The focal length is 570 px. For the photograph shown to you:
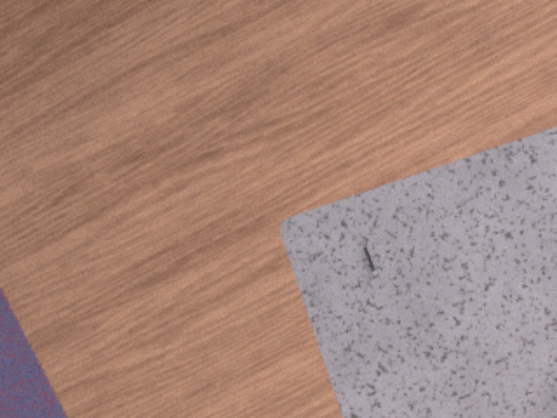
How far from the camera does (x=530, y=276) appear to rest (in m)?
0.44

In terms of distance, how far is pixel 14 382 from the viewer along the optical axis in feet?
4.28

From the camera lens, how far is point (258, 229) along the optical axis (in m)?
0.46

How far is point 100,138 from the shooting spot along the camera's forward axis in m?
0.48

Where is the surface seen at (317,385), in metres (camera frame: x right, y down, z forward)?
(0.032, 0.142, 0.462)

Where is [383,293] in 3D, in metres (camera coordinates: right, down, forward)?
(0.084, 0.067, 0.453)

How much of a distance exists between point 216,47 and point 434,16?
0.573 feet

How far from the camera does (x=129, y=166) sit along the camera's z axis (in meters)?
0.48

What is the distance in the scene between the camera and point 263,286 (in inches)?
18.30

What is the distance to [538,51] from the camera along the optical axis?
43.4 cm

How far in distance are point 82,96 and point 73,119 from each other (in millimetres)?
20

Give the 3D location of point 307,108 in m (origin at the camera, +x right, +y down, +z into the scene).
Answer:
(0.023, -0.080, 0.457)

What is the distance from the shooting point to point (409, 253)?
450 millimetres

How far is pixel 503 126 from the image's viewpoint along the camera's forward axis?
1.439 ft
